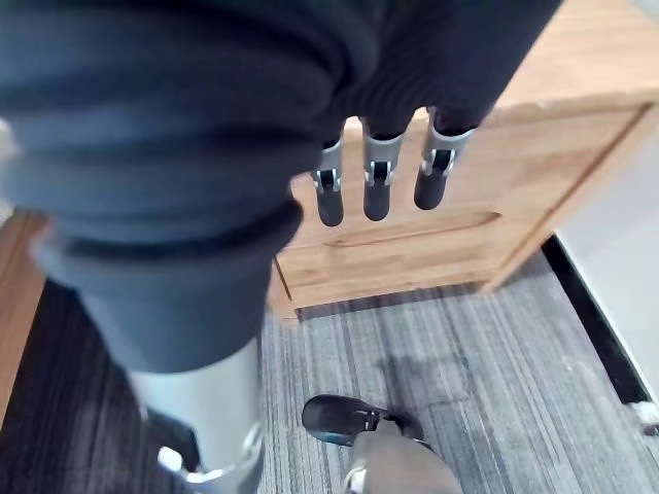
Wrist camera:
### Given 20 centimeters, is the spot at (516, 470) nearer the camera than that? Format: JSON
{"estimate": false}

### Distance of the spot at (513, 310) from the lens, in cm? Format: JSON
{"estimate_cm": 64.1}

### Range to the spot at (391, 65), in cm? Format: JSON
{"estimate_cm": 7.2}

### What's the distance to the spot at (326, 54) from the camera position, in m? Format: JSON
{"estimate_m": 0.058}

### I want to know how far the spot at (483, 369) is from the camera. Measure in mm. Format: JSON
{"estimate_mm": 589}

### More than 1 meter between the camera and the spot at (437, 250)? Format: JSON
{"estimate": false}

